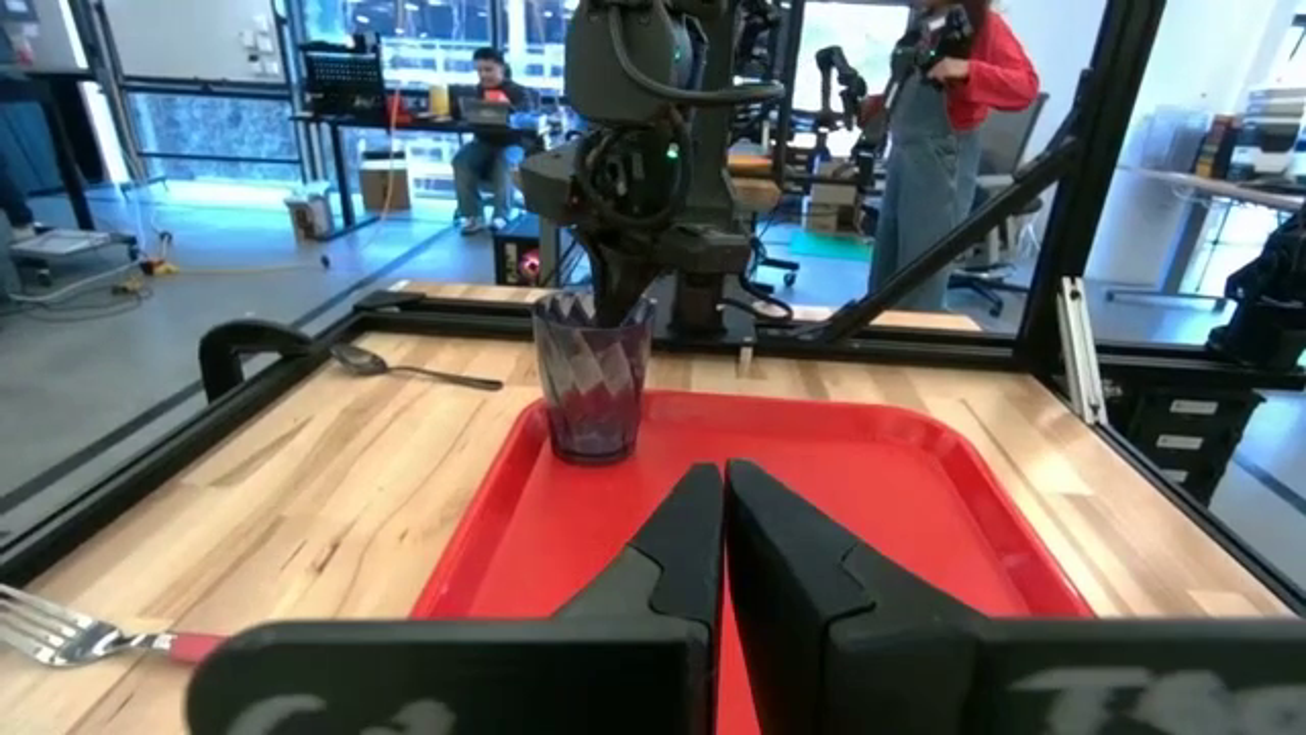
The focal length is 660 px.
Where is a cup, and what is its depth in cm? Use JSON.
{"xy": [592, 356], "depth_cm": 45.9}
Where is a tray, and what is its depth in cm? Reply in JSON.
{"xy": [872, 460], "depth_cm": 52.4}
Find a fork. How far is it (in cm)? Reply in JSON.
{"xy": [62, 635], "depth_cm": 32.6}
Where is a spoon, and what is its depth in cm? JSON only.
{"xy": [364, 364], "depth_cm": 62.5}
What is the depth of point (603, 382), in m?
0.468
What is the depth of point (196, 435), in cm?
48.5
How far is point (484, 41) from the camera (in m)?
3.993
